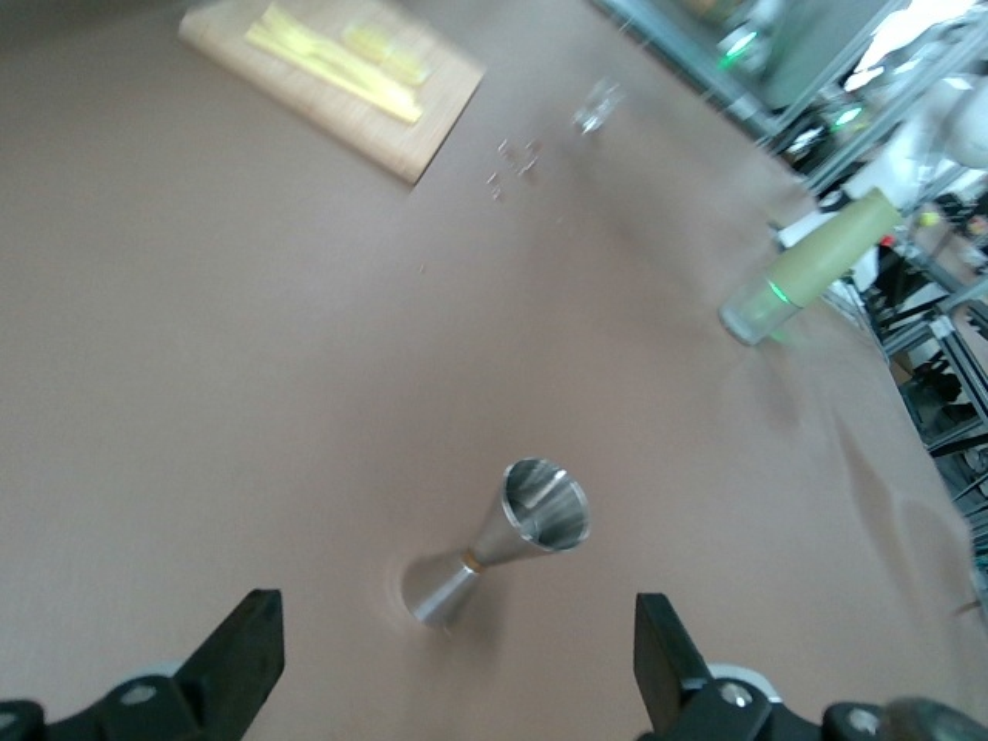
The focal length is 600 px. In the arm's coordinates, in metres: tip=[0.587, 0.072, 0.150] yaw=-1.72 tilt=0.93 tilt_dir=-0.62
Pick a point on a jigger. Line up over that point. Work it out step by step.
Jigger: at (541, 516)
Going straight down, the gripper lands at: (295, 715)
Offset right in the picture ≈ 0.079 m
Offset up in the picture ≈ 0.078 m
Picture right, in the arm's axes = (cos(yaw), sin(yaw)) = (cos(-1.72), sin(-1.72)) = (-0.149, -0.989)
Picture up, in the arm's axes = (-sin(yaw), cos(yaw)) = (0.989, -0.149)
Move = offset right × picture right + offset up × picture up = 0.079 × (-0.149, -0.989) + 0.078 × (0.989, -0.149) = (0.065, -0.090) m
New position = tip + move = (0.587, 0.072) + (0.065, -0.090) = (0.652, -0.018) m
Distance to move = √(0.065² + (-0.090)²) = 0.111 m
Lined up already (within 0.02 m)? 0.111 ≥ 0.02, so no
